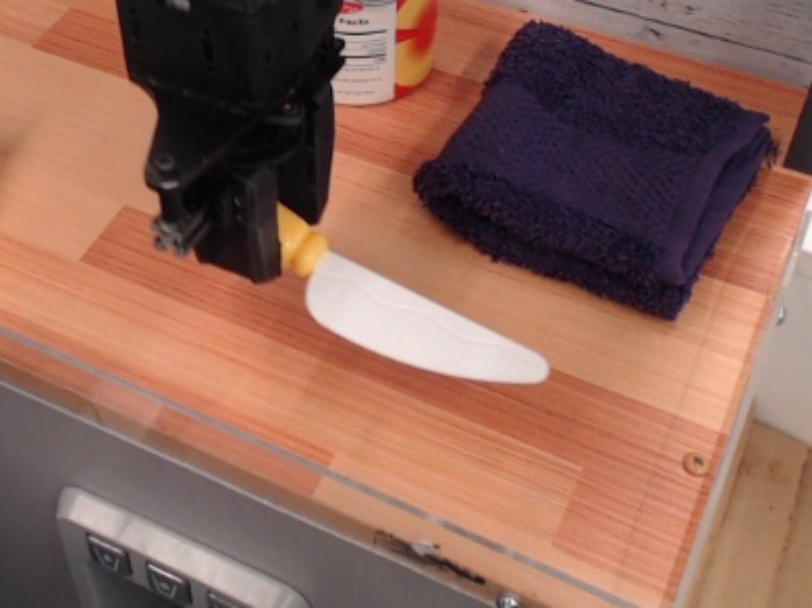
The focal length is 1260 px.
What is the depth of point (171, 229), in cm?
34.8
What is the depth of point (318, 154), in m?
0.40
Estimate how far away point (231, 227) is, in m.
0.39
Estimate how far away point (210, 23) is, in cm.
34.4
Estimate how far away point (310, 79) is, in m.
0.39
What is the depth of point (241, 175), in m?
0.36
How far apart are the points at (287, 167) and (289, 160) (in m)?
0.003
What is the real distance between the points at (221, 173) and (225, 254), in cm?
4.6
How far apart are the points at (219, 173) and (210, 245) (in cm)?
4.5
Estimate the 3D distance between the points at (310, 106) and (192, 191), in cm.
5.1
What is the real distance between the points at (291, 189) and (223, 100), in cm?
6.4
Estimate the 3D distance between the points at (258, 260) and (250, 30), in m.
0.08
